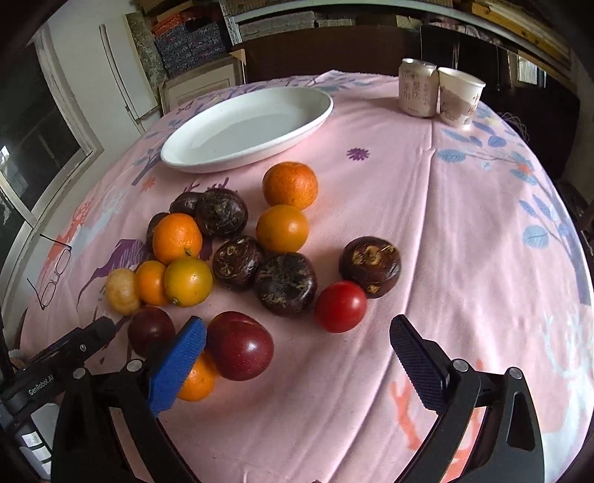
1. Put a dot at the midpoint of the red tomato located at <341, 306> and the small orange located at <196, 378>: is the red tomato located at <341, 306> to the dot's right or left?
right
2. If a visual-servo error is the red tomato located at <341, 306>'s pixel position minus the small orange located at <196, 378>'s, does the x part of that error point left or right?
right
